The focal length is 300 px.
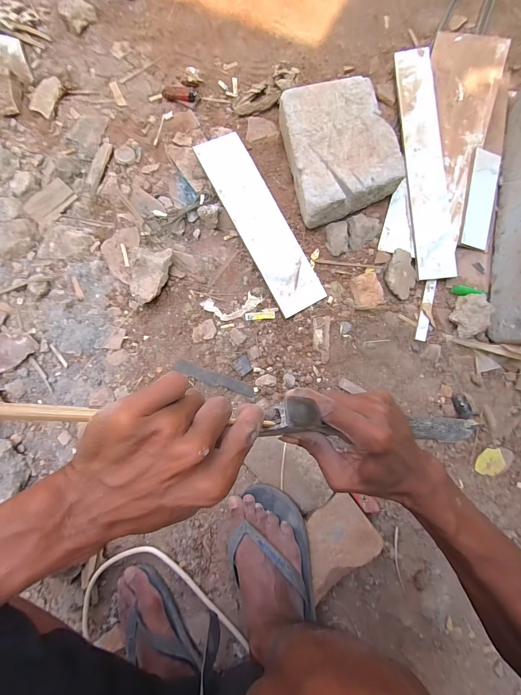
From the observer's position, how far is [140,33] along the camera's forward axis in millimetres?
690

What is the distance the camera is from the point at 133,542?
54.1cm

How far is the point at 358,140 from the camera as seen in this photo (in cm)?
56.2

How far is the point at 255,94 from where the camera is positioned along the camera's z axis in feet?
2.136

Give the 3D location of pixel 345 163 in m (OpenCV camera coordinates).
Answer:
(0.160, -0.345, 0.555)

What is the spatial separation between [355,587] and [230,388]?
0.390 meters

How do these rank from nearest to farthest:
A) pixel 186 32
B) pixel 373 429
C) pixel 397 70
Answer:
pixel 373 429 → pixel 397 70 → pixel 186 32

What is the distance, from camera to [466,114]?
613 mm

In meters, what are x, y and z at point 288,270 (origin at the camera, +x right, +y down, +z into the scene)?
(0.055, -0.155, 0.591)

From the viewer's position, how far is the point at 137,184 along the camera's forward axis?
0.644 m

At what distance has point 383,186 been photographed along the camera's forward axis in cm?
56.4

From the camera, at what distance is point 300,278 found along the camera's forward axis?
59.2 centimetres

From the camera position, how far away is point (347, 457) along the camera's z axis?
262 millimetres

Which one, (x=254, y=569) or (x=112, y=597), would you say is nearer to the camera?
(x=254, y=569)

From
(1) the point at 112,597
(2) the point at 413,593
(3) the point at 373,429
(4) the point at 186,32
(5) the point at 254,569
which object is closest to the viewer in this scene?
(3) the point at 373,429

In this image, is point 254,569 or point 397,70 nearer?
point 254,569

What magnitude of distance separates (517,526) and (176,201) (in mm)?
896

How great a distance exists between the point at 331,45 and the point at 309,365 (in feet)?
2.373

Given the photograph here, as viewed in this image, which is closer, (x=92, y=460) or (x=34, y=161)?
(x=92, y=460)

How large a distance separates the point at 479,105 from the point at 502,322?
1.502 ft

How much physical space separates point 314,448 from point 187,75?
849 mm

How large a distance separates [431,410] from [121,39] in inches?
41.71

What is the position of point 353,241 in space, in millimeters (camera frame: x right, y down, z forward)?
(190, -216, 601)
